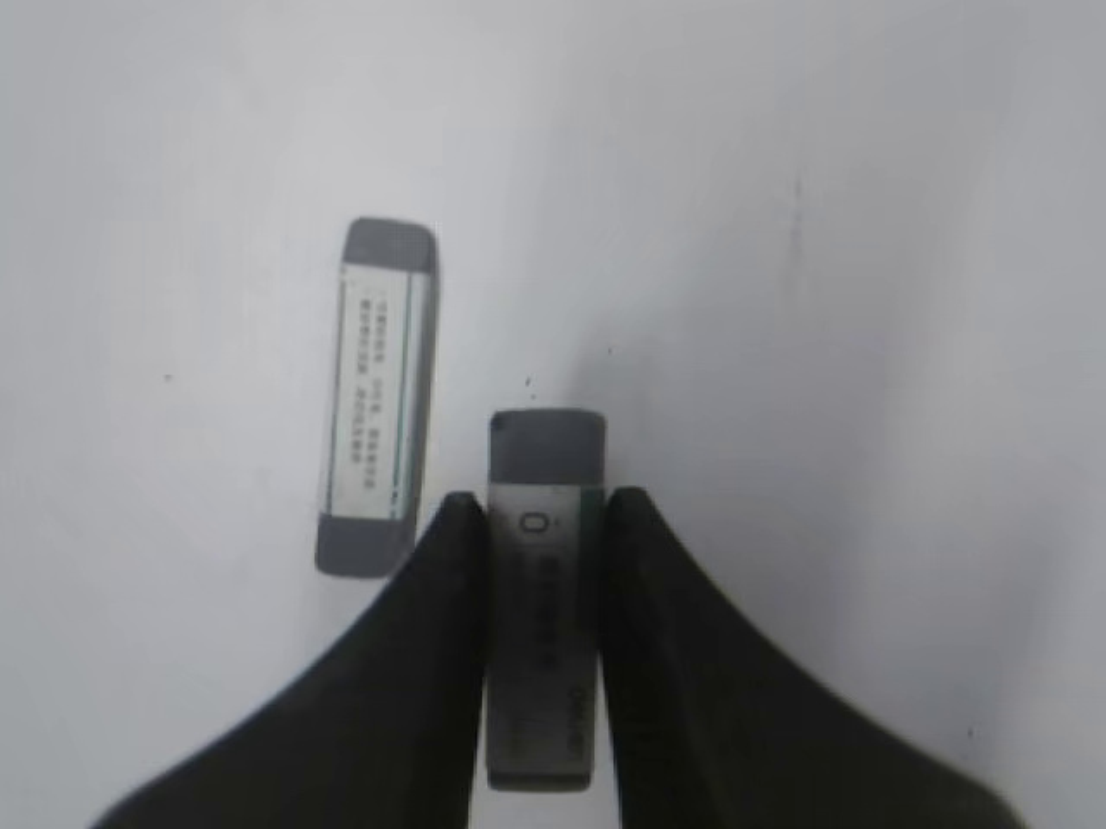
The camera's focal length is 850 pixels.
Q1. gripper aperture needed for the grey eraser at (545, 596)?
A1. 1.2 centimetres

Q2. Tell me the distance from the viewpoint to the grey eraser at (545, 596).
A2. 10.3 centimetres

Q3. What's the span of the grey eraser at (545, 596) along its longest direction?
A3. 4.9 centimetres

